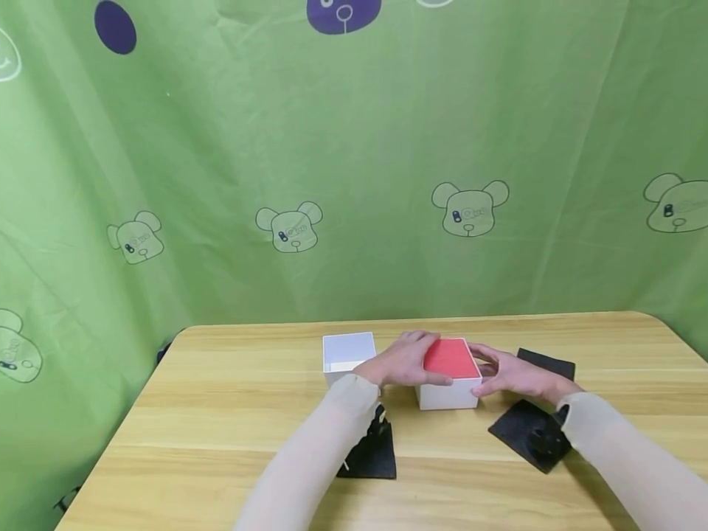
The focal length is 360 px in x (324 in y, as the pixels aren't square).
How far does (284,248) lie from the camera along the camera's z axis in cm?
68.8

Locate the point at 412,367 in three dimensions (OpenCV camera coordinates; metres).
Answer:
(0.083, 0.163, 0.531)

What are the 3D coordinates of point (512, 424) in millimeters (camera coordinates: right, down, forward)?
(239, 269, 582)

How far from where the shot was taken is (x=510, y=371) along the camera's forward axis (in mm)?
566

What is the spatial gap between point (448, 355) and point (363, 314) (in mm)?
260

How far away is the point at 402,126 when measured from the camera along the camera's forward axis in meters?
0.565

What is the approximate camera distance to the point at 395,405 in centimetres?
61.9

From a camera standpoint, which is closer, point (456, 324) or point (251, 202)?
point (251, 202)

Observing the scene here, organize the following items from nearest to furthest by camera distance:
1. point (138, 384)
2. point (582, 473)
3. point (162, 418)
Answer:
point (582, 473) < point (162, 418) < point (138, 384)

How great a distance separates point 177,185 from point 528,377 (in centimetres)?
65.3

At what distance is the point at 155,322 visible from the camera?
0.748 meters

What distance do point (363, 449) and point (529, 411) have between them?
0.885ft

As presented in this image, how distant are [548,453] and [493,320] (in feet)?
1.055

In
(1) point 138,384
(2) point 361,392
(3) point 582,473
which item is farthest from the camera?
(1) point 138,384

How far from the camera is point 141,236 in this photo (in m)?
0.664

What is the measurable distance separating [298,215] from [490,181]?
1.087 ft

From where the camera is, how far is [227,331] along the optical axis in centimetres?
81.8

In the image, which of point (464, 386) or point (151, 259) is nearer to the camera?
point (464, 386)

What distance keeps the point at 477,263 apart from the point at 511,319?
0.165 m

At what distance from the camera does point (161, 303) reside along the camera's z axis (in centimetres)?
74.6

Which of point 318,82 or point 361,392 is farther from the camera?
point 318,82

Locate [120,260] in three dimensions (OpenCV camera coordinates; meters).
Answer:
(-0.442, -0.010, 0.626)

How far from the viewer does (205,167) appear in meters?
0.578
